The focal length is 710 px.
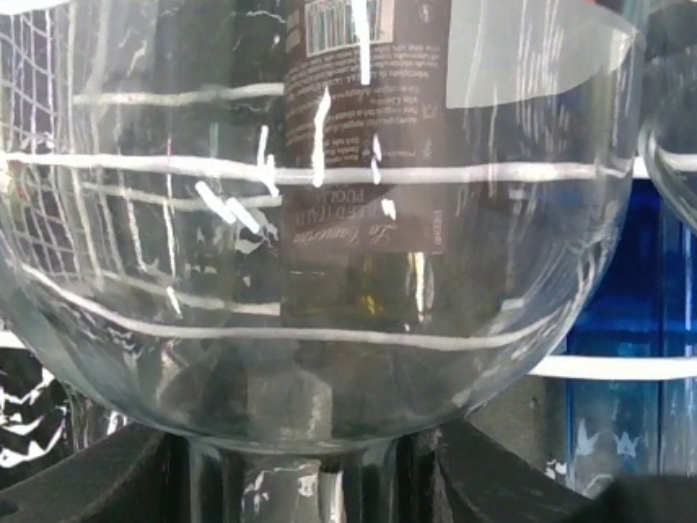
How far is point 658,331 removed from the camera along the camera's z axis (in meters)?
0.168

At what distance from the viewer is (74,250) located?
90mm

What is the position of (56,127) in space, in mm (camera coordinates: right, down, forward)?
(-36, -16, 88)

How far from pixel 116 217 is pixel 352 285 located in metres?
0.031

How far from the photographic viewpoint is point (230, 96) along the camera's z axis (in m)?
0.084

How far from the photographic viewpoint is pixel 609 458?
0.198 m

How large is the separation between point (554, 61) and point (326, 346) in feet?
0.155

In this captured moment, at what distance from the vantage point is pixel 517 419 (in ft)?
0.805

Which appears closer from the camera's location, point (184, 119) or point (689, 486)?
point (689, 486)

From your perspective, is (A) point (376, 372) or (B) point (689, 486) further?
(A) point (376, 372)

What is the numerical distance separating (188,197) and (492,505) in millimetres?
50

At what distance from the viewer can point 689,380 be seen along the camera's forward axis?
16.3 centimetres

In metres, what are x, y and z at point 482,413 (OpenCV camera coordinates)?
(0.047, 0.054, 0.248)

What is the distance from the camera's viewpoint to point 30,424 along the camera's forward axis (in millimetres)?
279

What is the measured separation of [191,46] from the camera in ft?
0.274

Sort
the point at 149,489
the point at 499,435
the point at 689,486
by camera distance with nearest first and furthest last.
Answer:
1. the point at 689,486
2. the point at 149,489
3. the point at 499,435

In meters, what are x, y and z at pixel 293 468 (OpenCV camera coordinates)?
(-0.008, 0.029, 0.099)

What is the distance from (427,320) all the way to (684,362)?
0.335 ft

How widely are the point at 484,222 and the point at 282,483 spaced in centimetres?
4.6

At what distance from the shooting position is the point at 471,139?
0.088 metres

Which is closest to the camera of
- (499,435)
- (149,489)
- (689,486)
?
(689,486)
